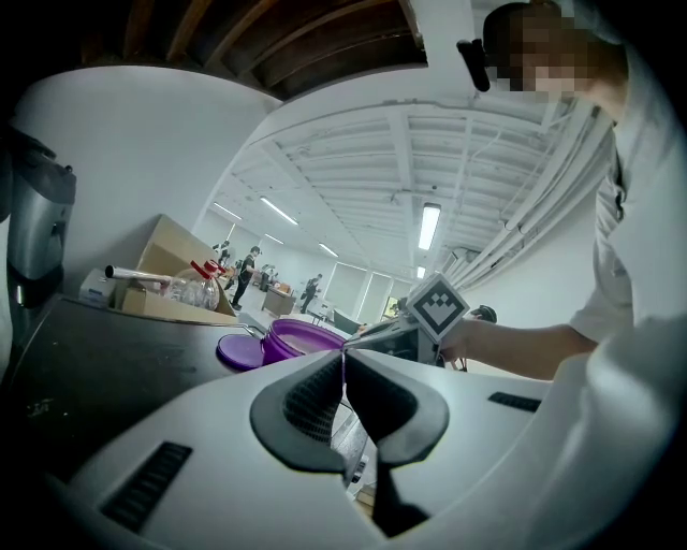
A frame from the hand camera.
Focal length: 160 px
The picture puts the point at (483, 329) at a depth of 0.18 metres.
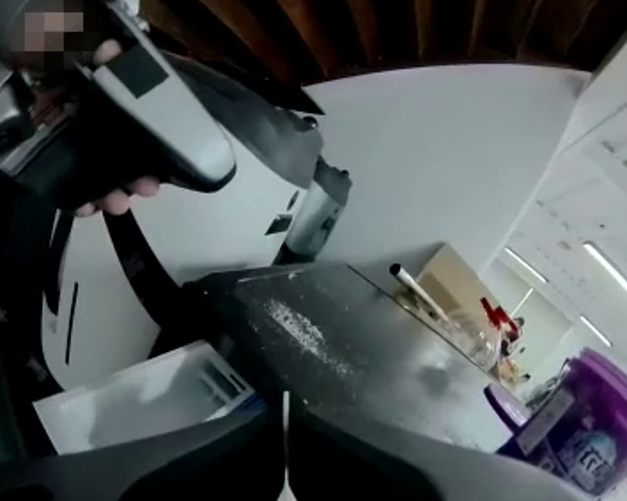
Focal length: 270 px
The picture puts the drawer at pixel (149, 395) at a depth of 0.18 metres.
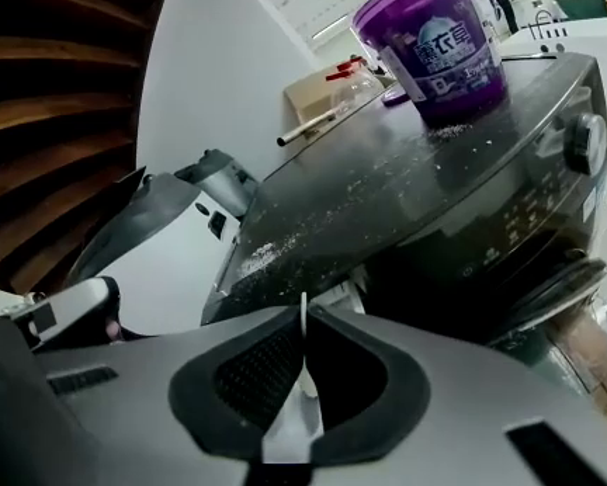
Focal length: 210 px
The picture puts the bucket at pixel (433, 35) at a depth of 0.13 metres.
